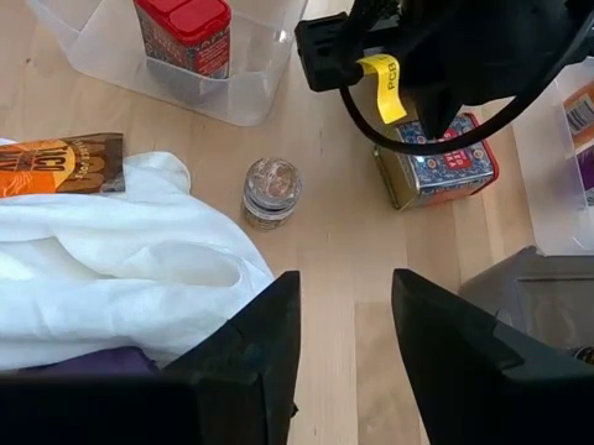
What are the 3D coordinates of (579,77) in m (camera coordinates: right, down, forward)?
(0.274, -0.140, 0.379)

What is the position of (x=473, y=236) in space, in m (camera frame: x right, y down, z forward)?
(0.157, 0.013, 0.354)

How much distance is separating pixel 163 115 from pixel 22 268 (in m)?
0.173

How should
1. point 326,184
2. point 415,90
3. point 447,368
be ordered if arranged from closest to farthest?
point 447,368 → point 415,90 → point 326,184

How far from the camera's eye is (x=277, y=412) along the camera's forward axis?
0.072m

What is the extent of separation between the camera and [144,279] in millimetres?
234

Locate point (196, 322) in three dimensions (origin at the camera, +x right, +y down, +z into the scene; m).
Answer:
(-0.057, 0.056, 0.226)

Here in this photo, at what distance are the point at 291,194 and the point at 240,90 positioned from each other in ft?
0.305

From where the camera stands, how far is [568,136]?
0.330 m

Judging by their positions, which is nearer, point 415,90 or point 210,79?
point 415,90

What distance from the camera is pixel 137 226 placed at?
0.259 m

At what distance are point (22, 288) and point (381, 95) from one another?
20.7cm

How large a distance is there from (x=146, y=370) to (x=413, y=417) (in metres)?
0.193

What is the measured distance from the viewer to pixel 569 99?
0.378 meters

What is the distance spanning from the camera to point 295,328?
8.9 centimetres

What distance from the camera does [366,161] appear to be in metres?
0.362

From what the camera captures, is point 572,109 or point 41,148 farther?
point 572,109

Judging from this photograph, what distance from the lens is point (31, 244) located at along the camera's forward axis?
231mm

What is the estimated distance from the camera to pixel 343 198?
0.345 m

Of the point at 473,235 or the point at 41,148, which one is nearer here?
the point at 41,148

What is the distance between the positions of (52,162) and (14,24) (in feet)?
0.538

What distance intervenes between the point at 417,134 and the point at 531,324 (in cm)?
18.7

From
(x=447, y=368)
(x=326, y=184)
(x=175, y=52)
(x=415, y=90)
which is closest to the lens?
(x=447, y=368)
